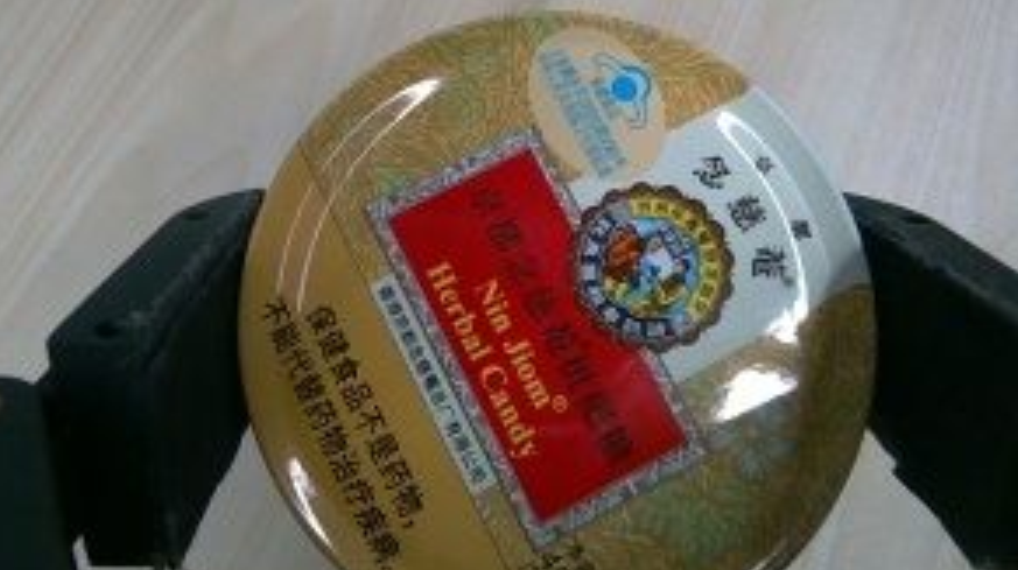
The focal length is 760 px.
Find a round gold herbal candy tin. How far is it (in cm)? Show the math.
Position in the image: (554, 319)
Opposite edges: (243, 309), (869, 309)
Size in pixels = 869 − 243 = 626 px
Real size ≈ 6.4 cm
Distance from the camera = focal length × real size / size in pixels = 760 × 6.4 / 626 = 7.8 cm
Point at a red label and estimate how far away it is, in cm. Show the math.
Position in the image: (564, 389)
Opposite edges: (462, 180), (612, 481)
Size in pixels = √((612 − 462)² + (481 − 180)²) = 336 px
Real size ≈ 3.2 cm
Distance from the camera = focal length × real size / size in pixels = 760 × 3.2 / 336 = 7.2 cm
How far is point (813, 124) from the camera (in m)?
0.18
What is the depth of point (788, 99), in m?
0.18
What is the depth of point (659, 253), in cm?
7.6
